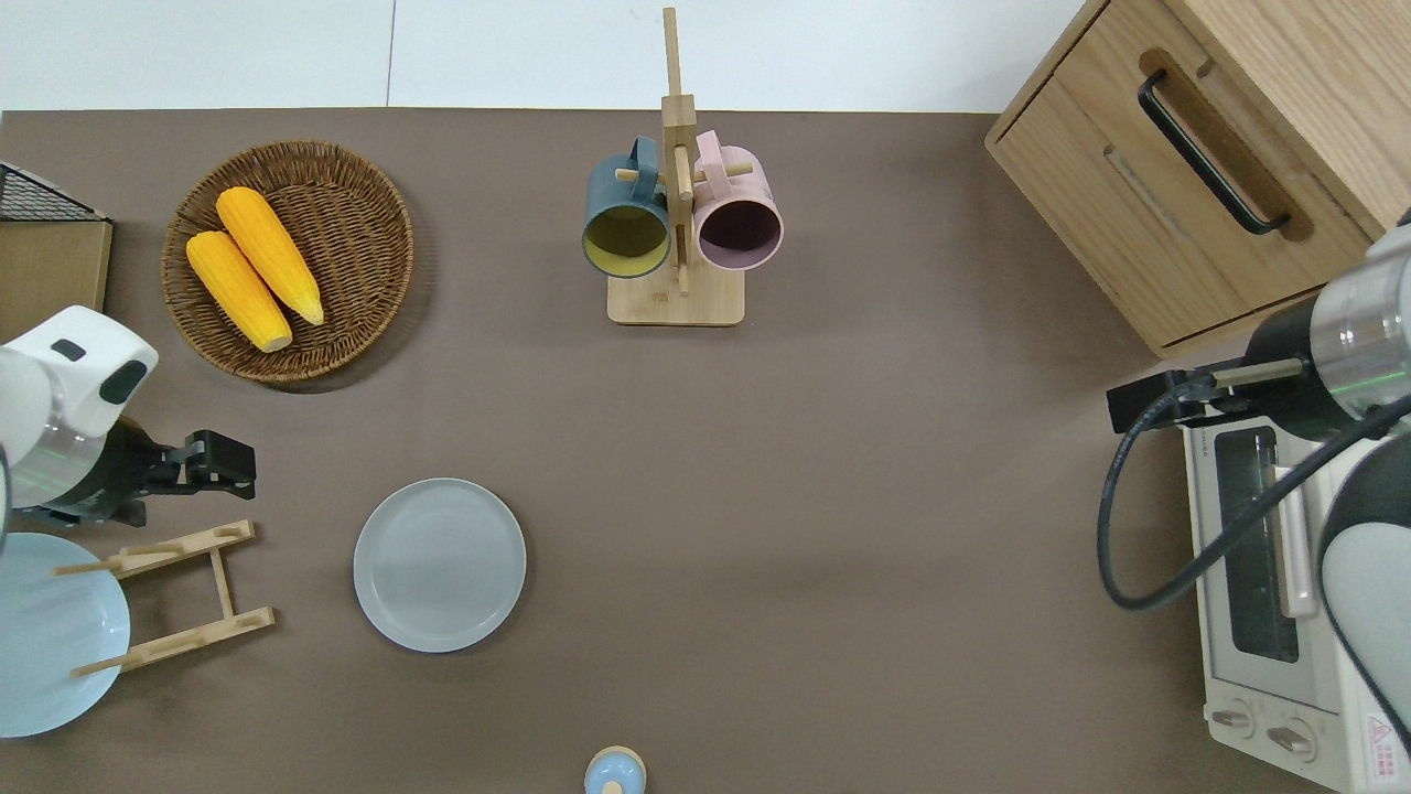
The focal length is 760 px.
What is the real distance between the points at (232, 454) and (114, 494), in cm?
8.1
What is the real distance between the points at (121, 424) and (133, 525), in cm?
15.8
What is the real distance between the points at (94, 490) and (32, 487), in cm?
4.6
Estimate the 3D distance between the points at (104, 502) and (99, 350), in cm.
11.0
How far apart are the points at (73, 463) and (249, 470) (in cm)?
13.6
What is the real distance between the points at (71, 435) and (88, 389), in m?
0.03
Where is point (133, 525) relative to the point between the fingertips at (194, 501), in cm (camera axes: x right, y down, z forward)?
-3.9, 1.8, -1.7
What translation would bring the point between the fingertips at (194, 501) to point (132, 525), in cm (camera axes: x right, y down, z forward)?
-4.0, 1.8, -1.7
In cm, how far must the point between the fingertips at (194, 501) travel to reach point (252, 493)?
4.9
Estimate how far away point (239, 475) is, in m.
0.59
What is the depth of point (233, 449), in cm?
58.9
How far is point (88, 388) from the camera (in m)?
0.47
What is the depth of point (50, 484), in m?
0.47
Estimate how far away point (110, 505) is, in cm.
52.5
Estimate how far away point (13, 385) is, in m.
0.43
